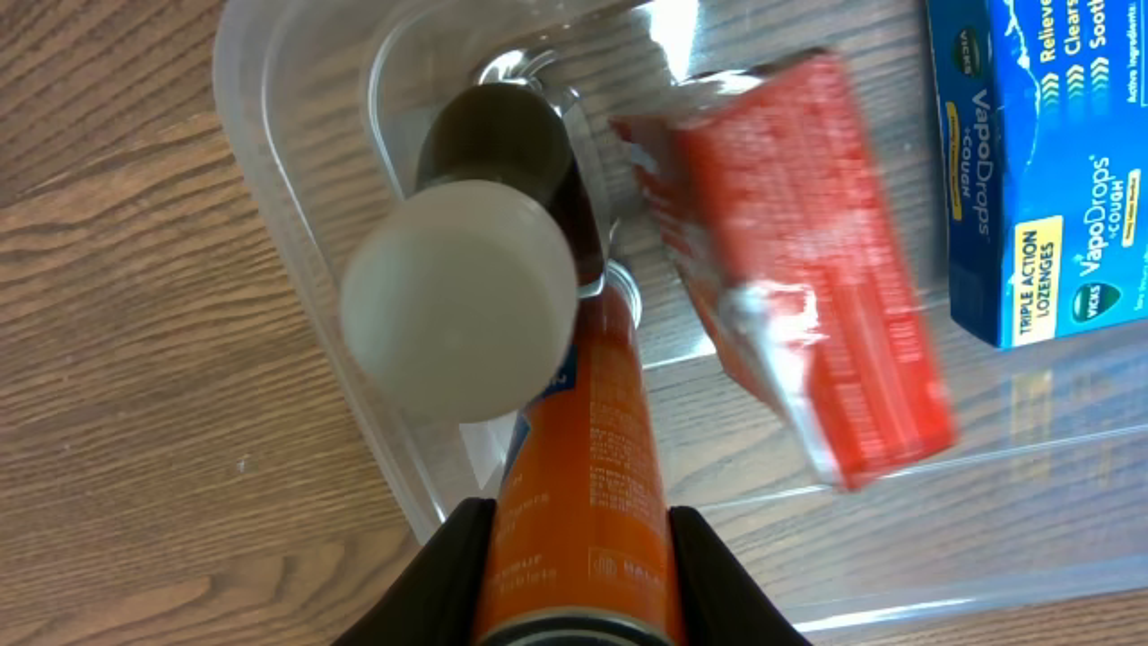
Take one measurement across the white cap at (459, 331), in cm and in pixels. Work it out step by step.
Physical span ≈ 2.8 cm
Opposite edges: (459, 182), (459, 420)
Span in pixels = 420 − 182 = 238 px
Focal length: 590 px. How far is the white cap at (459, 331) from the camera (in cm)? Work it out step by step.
Distance = focal length × physical span ÷ span in pixels = 590 × 2.8 ÷ 238 = 6.9 cm
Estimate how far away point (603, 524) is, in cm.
7.5
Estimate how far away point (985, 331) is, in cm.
15.8
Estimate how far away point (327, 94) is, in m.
0.172
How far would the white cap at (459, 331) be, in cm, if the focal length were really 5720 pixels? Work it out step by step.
Distance = focal length × physical span ÷ span in pixels = 5720 × 2.8 ÷ 238 = 67.3 cm
